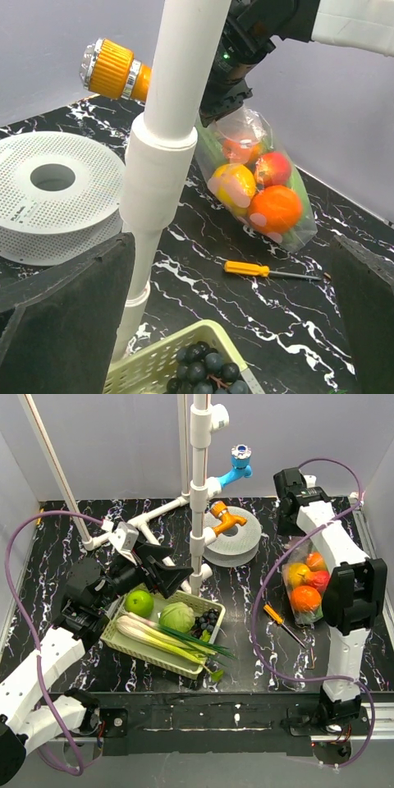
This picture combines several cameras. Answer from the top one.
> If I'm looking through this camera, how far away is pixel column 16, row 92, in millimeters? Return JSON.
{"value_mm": 642}
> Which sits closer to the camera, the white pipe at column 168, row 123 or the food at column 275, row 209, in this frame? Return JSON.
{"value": "white pipe"}
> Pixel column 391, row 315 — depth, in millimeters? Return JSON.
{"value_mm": 85}
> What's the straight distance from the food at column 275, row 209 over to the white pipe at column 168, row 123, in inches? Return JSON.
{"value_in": 14.4}
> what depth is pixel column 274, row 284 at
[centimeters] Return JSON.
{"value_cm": 53.1}
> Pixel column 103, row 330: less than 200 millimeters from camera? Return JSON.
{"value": true}
